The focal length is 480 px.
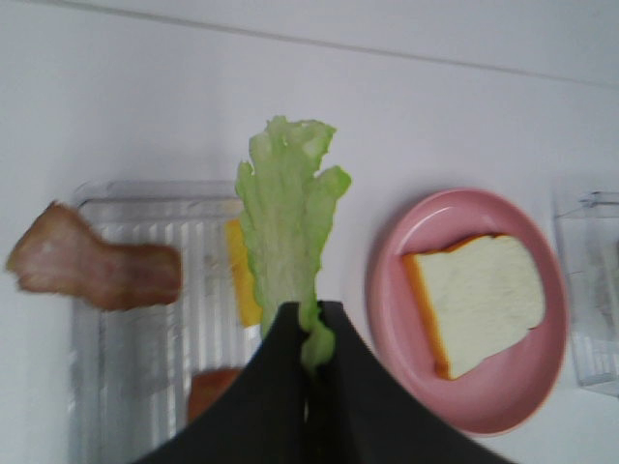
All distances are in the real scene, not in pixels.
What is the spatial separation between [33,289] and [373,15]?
378 mm

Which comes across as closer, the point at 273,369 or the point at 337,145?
the point at 273,369

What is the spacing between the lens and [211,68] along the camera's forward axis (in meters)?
0.392

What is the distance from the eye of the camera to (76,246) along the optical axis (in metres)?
0.277

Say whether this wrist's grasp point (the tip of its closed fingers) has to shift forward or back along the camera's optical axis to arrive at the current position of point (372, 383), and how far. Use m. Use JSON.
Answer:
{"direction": "back", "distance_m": 0.040}

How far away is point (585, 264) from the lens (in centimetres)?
51.8

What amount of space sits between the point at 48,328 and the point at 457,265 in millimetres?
320

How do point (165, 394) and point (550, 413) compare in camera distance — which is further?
point (550, 413)

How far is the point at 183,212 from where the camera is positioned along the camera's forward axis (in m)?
0.360

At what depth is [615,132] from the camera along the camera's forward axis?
1.908ft

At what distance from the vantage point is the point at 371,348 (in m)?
0.401

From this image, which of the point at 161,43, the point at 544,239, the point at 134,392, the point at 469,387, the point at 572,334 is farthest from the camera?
the point at 572,334

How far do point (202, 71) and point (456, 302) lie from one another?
11.32 inches

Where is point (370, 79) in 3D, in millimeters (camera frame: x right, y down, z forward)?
(60, -124, 453)

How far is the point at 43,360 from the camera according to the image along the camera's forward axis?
308 millimetres

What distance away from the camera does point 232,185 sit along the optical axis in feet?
1.247

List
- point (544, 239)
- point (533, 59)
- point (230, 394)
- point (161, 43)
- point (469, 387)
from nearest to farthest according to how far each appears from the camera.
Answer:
point (230, 394), point (161, 43), point (469, 387), point (544, 239), point (533, 59)

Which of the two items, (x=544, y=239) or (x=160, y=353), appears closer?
(x=160, y=353)

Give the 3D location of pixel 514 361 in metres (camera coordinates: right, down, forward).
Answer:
(0.191, 0.140, 0.446)

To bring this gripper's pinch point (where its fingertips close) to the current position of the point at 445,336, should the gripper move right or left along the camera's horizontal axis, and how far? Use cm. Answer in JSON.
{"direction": "right", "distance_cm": 11.5}

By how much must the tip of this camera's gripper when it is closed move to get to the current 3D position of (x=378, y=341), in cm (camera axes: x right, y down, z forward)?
(5.9, 7.7, 27.6)

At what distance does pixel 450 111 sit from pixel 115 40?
12.39 inches

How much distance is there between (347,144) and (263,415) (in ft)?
1.222

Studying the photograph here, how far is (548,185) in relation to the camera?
520 mm

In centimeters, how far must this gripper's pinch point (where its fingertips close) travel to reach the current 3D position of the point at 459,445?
6.2

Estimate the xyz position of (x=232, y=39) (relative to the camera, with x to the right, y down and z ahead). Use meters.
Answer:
(-0.063, -0.145, 0.405)

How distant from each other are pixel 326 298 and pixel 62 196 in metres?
0.211
